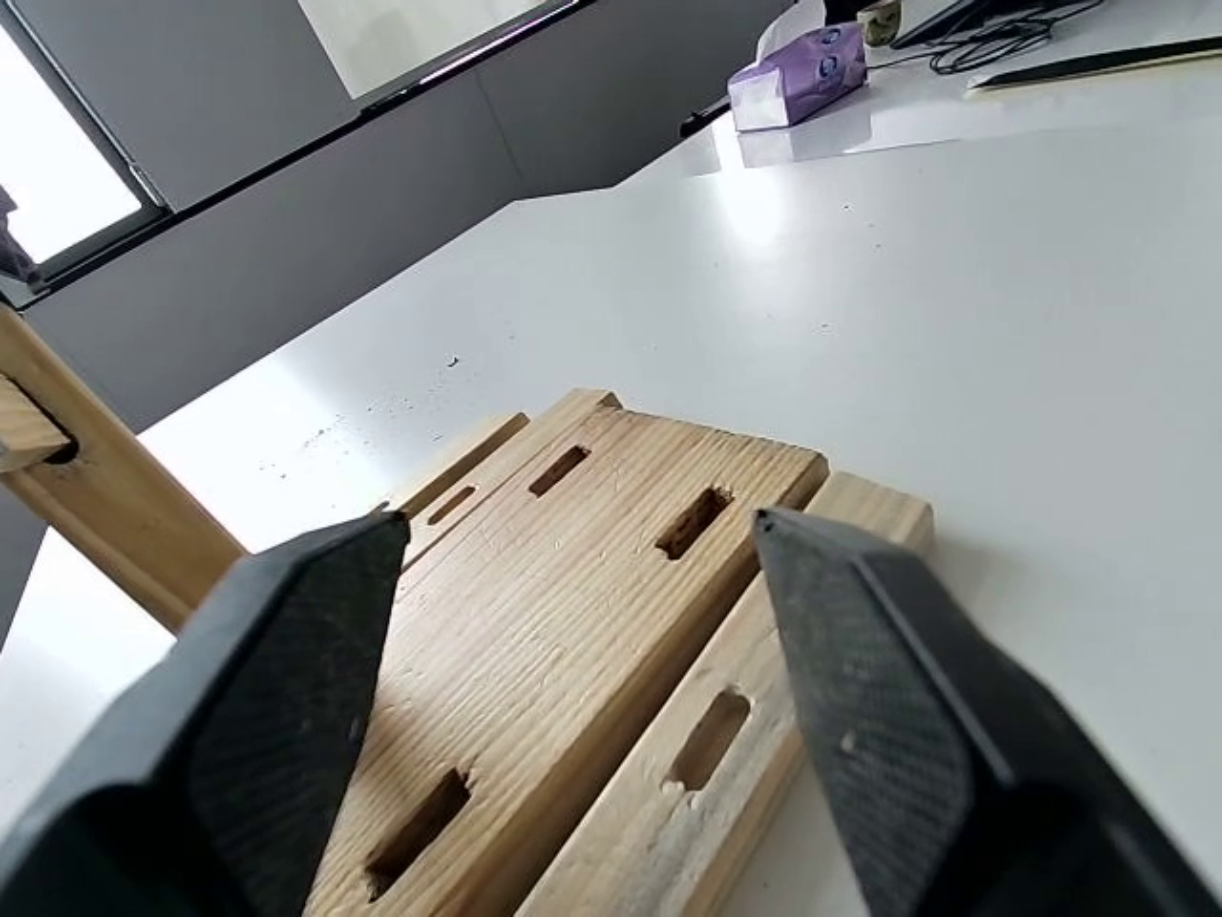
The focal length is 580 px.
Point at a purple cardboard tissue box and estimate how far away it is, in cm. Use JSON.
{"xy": [816, 67], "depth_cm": 62.3}
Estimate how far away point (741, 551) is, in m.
0.195
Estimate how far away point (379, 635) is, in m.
0.093
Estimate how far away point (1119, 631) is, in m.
0.154
